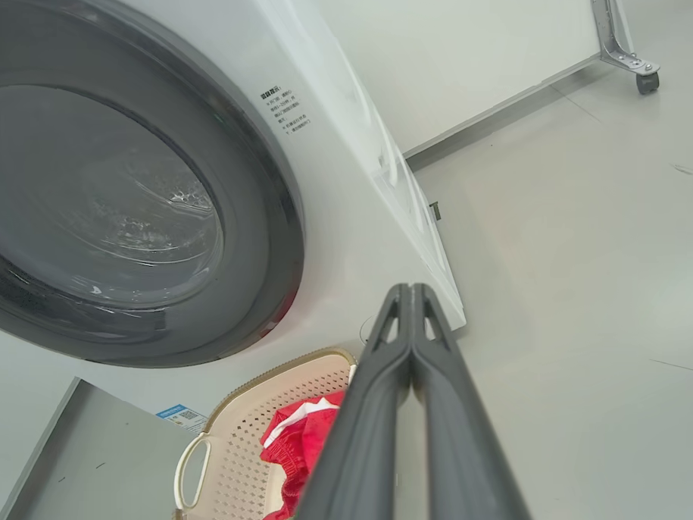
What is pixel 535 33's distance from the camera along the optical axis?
31.34 inches

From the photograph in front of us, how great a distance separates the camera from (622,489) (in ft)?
1.16

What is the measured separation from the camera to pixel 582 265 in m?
0.57

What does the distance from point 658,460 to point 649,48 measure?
3.129 ft

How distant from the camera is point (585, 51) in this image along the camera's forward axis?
806 millimetres

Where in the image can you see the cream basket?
[245, 436]

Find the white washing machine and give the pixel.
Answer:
[335,238]

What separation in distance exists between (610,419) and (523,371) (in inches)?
4.89

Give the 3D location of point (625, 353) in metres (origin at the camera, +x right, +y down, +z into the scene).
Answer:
(0.359, 0.121, 0.438)

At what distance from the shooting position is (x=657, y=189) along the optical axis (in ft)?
1.89

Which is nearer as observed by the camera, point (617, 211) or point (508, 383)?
point (508, 383)

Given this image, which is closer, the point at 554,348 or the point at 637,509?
the point at 637,509

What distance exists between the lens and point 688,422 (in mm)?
352

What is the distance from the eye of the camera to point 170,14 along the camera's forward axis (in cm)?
30.1

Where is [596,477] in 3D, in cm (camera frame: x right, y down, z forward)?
(27.3, 24.1, 37.4)

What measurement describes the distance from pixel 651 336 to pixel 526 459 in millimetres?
226

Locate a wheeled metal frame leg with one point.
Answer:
[632,61]

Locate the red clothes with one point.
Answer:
(290,443)

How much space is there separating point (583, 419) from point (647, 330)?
0.15 meters

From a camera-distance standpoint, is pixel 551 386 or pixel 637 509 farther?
pixel 551 386

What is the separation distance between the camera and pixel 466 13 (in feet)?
2.59
